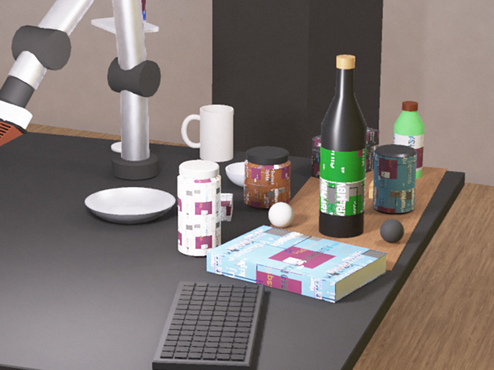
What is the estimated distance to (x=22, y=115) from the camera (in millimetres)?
2497

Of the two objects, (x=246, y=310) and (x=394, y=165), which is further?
(x=394, y=165)

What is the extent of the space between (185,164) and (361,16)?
1.86 metres

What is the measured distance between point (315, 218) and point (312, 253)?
10.62 inches

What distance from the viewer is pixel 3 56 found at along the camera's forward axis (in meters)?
6.18

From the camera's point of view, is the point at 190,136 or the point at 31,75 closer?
the point at 31,75

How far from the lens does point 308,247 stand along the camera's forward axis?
239.3 centimetres

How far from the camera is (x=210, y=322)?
214.1cm

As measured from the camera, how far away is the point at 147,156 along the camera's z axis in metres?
2.86

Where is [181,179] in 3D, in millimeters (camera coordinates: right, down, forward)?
(-104, -9, 2412)

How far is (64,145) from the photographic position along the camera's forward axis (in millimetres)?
3076

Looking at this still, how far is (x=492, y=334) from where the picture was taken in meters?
4.11

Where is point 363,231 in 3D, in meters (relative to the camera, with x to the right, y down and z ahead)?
(0.196, 0.079, 2.557)

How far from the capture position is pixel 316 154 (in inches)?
112.25

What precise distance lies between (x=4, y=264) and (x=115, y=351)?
39.9 cm

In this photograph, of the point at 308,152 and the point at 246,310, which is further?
the point at 308,152

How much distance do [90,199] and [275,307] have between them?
538 millimetres
